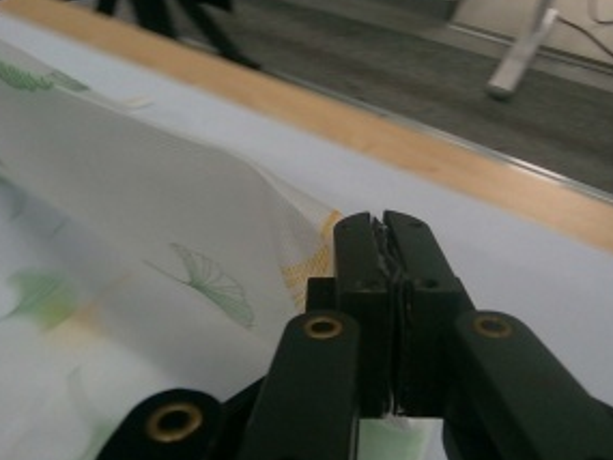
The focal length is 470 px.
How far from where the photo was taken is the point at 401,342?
0.081 meters

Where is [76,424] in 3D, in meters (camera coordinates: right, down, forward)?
(-0.121, 0.103, 0.255)

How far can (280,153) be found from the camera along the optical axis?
36.2cm

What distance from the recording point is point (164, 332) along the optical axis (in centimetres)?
28.4

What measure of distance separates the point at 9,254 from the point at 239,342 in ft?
0.548

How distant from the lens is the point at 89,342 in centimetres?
28.1

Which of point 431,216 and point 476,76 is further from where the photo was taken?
point 476,76

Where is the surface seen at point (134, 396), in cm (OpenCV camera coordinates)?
(-9.4, 9.1, 26.2)

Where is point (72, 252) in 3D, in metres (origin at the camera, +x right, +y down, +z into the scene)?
(-0.154, 0.015, 0.318)

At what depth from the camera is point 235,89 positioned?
412 mm

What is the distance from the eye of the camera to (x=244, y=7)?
1.559m

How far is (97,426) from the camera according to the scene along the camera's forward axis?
254 mm

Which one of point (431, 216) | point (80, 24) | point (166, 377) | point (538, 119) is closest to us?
point (166, 377)

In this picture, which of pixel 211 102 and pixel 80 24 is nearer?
pixel 211 102

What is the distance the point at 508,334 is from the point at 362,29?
157.2 cm

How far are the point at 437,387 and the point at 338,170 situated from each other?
0.921ft

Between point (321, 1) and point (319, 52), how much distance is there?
0.280 metres

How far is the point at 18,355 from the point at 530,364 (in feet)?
0.969

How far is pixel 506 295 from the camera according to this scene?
28.9 cm

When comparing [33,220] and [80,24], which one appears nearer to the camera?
[33,220]

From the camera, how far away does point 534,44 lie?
4.539 feet

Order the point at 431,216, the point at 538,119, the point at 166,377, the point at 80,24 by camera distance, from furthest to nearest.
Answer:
1. the point at 538,119
2. the point at 80,24
3. the point at 431,216
4. the point at 166,377

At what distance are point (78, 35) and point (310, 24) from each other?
1.170 metres
